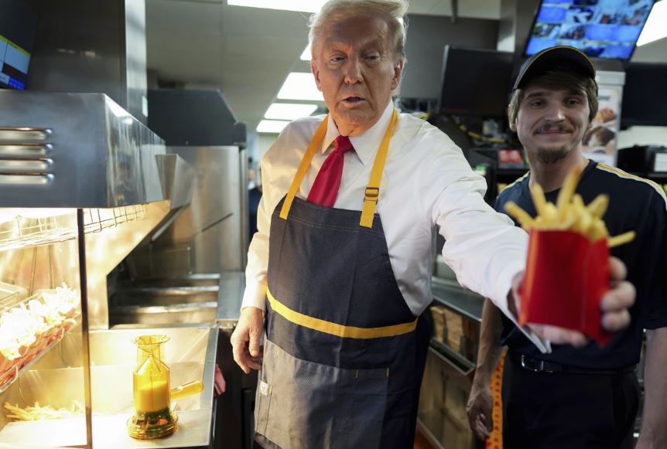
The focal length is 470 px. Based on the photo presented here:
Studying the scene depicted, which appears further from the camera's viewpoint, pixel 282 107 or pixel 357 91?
pixel 282 107

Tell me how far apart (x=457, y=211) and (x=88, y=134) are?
2.44 feet

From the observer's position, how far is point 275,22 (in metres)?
4.64

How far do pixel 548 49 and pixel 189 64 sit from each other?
547 cm

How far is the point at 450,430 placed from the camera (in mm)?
2900

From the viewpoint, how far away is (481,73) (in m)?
3.28

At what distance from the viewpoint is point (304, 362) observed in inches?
49.6

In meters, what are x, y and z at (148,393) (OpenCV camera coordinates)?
(-0.46, 0.42, 1.18)

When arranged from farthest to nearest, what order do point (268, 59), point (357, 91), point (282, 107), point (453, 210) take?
point (282, 107) > point (268, 59) > point (357, 91) > point (453, 210)

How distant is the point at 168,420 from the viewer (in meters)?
1.20

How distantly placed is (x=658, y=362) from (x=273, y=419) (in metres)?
1.08

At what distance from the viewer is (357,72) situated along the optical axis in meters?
1.22

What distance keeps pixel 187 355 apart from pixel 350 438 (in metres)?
1.01

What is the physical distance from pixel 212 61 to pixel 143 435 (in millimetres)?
5571

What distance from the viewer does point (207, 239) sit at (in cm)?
350

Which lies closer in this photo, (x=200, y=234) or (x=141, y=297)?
(x=141, y=297)

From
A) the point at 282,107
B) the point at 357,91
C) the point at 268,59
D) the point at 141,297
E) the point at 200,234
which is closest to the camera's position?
the point at 357,91

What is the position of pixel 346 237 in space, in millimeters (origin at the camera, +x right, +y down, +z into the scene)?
(33, 34, 1237)

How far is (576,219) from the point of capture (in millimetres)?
535

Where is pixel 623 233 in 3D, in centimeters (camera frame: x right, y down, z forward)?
(86, 3, 140)

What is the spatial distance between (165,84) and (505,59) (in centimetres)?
531

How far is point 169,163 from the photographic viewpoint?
1.71 m
